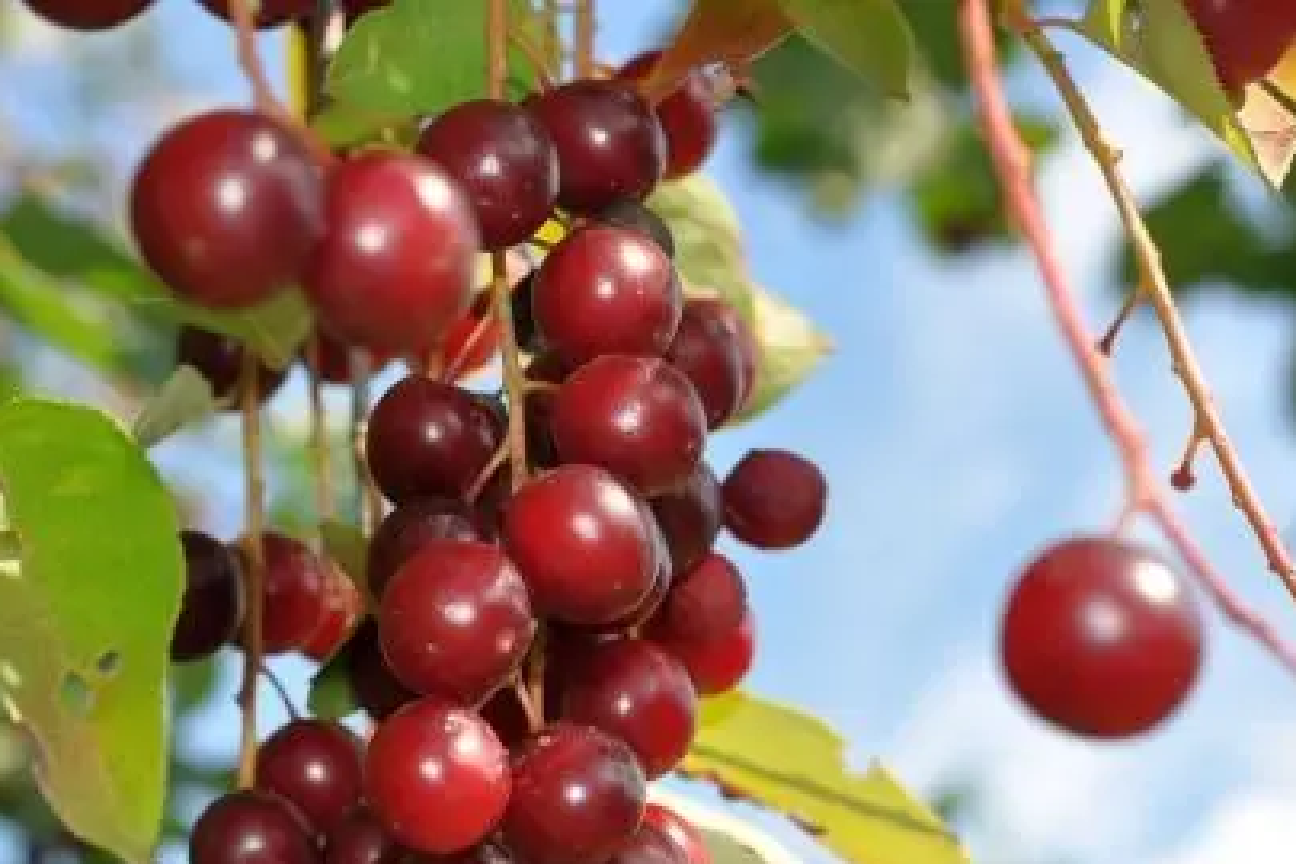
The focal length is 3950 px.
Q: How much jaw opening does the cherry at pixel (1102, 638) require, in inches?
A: 0.4 inches
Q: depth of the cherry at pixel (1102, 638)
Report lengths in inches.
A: 7.7 inches
